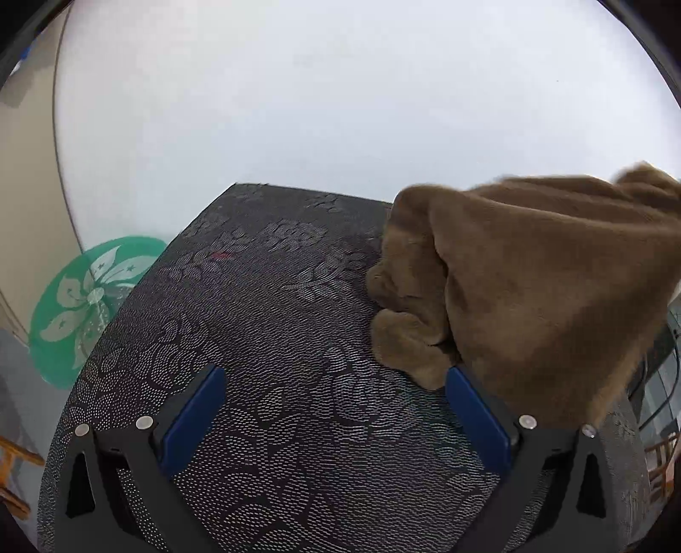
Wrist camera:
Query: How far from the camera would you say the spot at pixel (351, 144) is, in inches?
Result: 21 in
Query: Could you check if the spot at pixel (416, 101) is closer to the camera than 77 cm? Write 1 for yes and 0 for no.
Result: 1
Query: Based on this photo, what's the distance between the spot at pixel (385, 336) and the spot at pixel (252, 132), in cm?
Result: 57 cm
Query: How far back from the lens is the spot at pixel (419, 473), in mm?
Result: 160 mm
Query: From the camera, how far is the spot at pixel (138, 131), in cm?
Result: 51 cm
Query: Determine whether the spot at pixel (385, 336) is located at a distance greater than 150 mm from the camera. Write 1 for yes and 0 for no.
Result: 1
